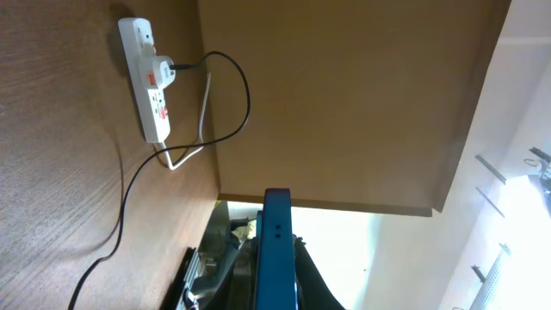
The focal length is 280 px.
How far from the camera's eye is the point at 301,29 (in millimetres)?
771

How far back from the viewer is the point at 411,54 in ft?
2.51

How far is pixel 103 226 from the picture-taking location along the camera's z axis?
39.6 cm

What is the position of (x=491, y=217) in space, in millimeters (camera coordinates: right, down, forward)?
(2139, 615, 2752)

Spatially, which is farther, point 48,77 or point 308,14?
point 308,14

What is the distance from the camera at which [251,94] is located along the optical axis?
0.88m

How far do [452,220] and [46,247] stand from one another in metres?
3.41

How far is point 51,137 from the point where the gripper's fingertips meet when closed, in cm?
32.9

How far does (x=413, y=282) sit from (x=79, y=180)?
389.1 cm

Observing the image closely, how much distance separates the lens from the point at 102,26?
38.8 cm

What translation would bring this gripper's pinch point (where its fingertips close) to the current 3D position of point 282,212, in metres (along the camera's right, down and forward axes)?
(0.003, -0.013, 0.007)

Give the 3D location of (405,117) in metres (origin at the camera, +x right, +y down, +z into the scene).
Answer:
(0.391, -0.116, 0.846)

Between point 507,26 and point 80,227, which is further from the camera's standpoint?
point 507,26

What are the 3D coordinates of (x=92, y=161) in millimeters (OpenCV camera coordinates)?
(-246, 8, 371)

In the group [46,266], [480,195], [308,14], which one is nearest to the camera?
[46,266]

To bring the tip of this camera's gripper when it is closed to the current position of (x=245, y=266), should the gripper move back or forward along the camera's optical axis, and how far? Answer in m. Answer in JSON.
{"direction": "back", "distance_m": 0.023}

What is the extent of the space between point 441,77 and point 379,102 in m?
0.17

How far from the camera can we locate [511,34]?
205.8 cm

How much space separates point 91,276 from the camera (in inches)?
14.74

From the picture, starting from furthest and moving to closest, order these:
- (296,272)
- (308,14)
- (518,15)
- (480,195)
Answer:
(480,195), (518,15), (308,14), (296,272)

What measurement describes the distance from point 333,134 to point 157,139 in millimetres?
564

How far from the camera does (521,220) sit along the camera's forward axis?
7.099 ft

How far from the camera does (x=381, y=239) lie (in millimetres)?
3168

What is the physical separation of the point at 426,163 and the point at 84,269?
3.050 feet

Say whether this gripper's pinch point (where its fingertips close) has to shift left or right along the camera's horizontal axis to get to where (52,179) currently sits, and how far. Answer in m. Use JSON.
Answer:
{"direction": "left", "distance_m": 0.248}

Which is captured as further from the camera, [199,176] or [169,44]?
[199,176]

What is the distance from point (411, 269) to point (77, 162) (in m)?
3.74
